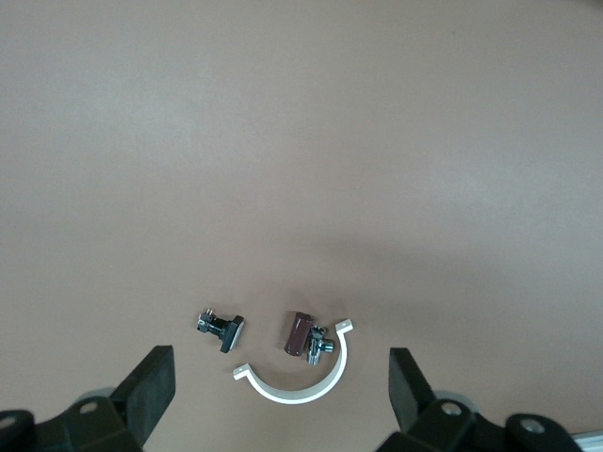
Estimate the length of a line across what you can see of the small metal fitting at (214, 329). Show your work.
True size ≈ 6.5 cm
Opposite edges: (197, 326), (239, 335)
Size in the image = sqrt((239 - 197)^2 + (335 - 326)^2) = 43 px
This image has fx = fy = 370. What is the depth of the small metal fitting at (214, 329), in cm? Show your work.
Depth = focal length * true size / size in the image = 370 * 6.5 / 43 = 55.9 cm
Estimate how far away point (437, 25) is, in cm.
52.7
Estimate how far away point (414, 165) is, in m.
0.553
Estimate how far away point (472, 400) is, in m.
0.618
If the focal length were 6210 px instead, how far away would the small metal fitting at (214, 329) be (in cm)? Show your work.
Depth = focal length * true size / size in the image = 6210 * 6.5 / 43 = 938.7 cm
